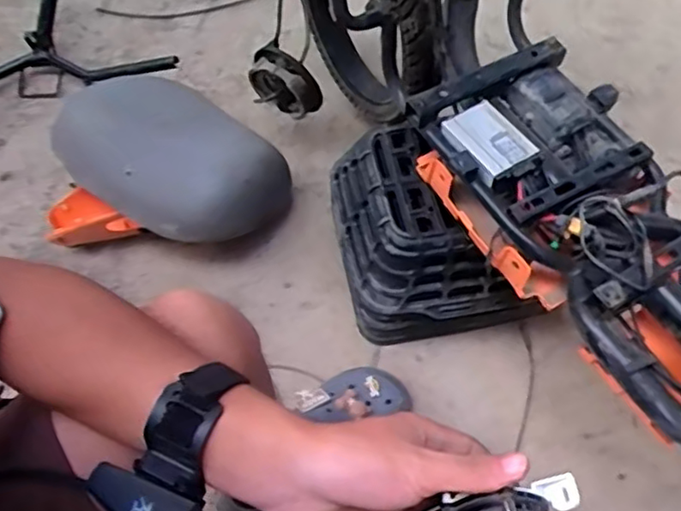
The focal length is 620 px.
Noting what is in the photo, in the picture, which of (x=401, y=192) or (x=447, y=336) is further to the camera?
(x=447, y=336)

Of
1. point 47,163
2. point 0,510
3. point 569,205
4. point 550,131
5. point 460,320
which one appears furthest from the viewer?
point 47,163

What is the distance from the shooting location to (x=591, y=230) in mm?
643

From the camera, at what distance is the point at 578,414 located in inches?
33.54

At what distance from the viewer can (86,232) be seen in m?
0.90

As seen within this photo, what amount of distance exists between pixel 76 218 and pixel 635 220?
72.5 centimetres

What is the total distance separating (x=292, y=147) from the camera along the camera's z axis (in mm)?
1039

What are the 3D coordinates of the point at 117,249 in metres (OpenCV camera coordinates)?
(-0.340, -0.010, 0.946)

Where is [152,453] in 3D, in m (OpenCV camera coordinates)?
(-0.105, 0.111, 0.348)

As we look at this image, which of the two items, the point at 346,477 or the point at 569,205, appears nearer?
the point at 346,477

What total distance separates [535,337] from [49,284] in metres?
0.71

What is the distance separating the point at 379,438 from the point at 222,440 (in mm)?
86

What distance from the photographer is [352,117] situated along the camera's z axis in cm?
107.7

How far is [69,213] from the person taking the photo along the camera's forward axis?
0.91 meters

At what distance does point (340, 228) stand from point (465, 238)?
0.628ft

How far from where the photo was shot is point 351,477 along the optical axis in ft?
1.07

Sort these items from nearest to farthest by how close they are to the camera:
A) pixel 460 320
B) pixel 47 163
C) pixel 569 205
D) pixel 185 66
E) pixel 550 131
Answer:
pixel 569 205 < pixel 550 131 < pixel 460 320 < pixel 47 163 < pixel 185 66

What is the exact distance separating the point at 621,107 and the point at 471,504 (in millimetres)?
963

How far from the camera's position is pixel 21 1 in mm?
1143

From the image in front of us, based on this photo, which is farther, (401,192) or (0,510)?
(401,192)

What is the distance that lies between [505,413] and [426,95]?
0.44m

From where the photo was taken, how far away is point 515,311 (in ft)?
2.86

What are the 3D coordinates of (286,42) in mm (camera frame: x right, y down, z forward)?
(-101, -401, 1170)
